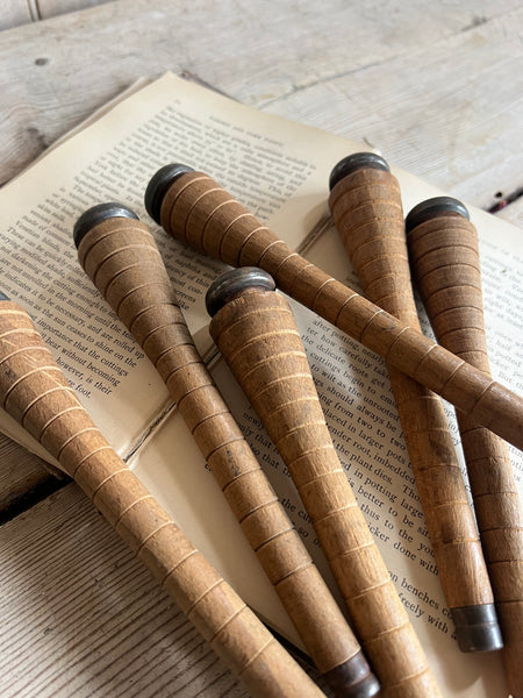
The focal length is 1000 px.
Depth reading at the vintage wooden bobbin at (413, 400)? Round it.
about 38 centimetres
